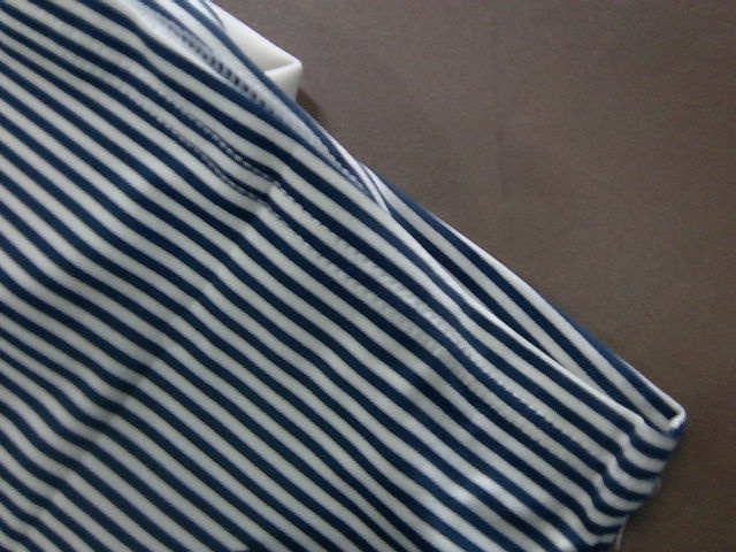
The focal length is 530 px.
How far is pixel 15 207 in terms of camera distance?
143 millimetres

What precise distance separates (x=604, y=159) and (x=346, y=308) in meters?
0.083

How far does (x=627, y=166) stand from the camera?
14.8cm

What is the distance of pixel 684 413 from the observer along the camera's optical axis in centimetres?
14.1

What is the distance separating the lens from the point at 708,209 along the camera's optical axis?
14.6 centimetres

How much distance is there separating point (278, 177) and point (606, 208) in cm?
9.0

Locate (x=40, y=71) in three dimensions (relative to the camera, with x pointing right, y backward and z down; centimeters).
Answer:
(-9.3, -15.0, -5.7)

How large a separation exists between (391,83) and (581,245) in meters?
0.070

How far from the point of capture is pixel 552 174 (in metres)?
0.148

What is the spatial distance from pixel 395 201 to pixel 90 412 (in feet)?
0.327

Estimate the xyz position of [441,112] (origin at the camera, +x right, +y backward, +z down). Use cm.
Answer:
(2.0, -15.1, -4.6)

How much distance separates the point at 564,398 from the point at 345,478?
0.197ft

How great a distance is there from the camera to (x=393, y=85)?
15.2 centimetres

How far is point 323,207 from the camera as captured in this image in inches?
5.52

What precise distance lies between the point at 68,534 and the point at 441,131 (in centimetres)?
14.9

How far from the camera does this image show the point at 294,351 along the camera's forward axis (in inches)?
5.58

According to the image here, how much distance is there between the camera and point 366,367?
0.140m

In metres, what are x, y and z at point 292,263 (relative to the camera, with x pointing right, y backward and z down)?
(-0.020, -0.142, -0.003)
